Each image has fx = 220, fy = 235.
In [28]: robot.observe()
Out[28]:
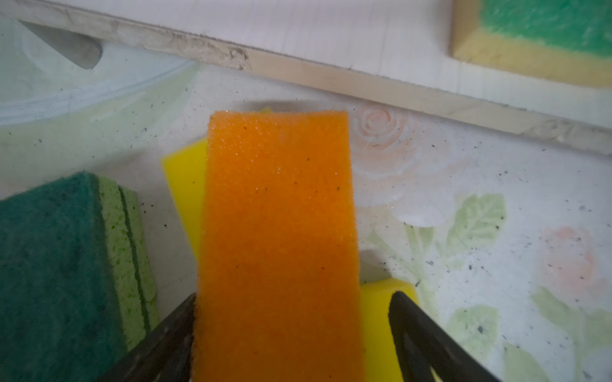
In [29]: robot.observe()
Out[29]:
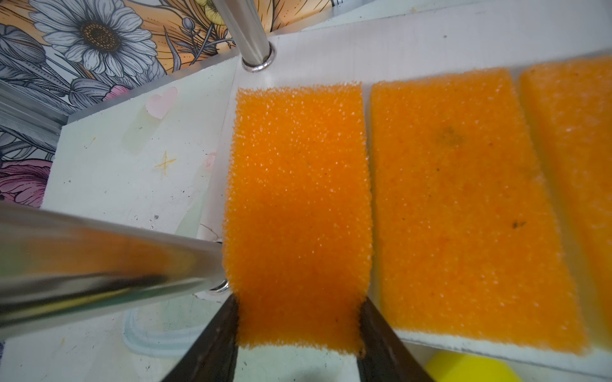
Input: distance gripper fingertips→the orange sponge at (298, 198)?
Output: ~4.5 cm
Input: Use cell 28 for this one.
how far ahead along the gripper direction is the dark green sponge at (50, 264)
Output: ~1.2 cm
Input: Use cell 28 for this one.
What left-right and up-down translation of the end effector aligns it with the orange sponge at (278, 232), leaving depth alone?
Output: left: 0.8 cm, then up: 2.9 cm
